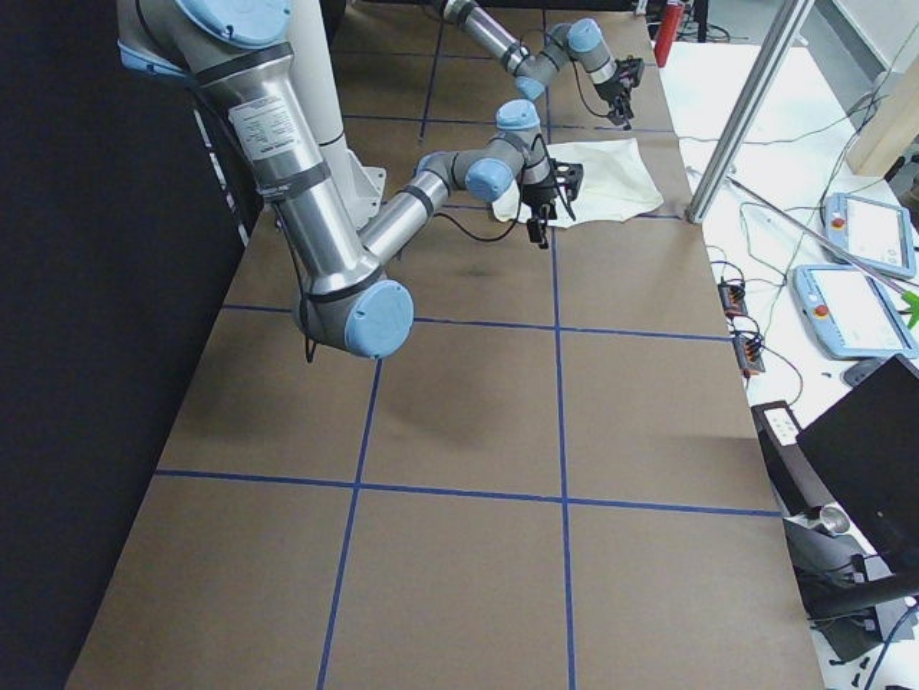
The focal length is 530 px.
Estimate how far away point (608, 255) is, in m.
1.376
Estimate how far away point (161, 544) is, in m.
0.958
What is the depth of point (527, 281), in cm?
131.8
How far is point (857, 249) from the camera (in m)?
1.502
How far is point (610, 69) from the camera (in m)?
1.405
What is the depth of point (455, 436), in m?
1.081
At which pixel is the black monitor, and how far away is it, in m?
(868, 443), 0.860 m
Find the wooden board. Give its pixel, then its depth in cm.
(892, 132), 160.0 cm
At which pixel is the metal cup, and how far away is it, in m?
(836, 519), 1.063 m
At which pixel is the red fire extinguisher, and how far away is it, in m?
(671, 25), 1.969 m
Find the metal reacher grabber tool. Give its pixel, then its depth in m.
(909, 308), 1.328 m
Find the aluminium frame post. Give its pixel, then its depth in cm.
(740, 124), 119.0 cm
